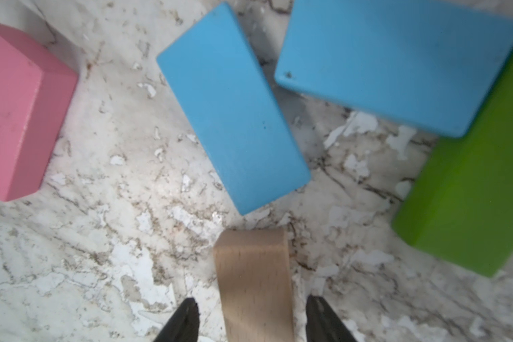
Measured from the camera, the light-blue block near (402, 55) is 2.5 inches away.
Judging by eye, the green block near (492, 179) is 2.6 inches from the camera.
The blue block near (208, 64) has a width of 1.1 inches.
As the crow flies, the green block near (492, 179) to the blue block near (208, 64) is 3.6 inches.
